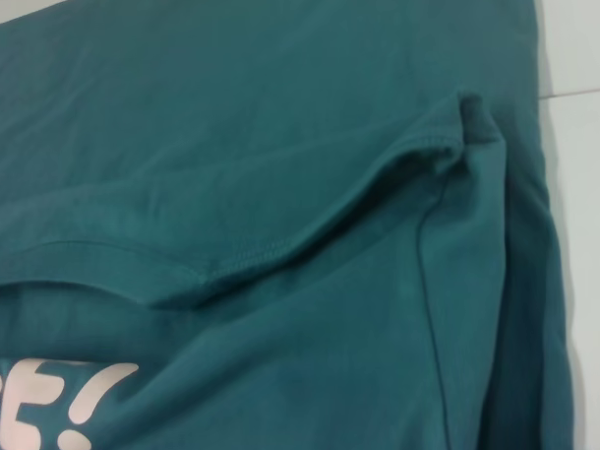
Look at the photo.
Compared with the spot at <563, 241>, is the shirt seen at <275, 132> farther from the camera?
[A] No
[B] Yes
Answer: B
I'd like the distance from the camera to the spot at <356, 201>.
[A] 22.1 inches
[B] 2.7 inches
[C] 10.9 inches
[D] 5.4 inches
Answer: C
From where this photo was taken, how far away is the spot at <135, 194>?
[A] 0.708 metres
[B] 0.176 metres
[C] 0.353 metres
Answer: C
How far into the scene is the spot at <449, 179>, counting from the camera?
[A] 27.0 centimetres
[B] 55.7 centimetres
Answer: A
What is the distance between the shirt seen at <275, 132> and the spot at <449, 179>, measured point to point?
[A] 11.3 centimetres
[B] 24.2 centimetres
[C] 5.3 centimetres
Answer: A
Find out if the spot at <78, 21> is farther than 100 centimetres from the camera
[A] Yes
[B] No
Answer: B
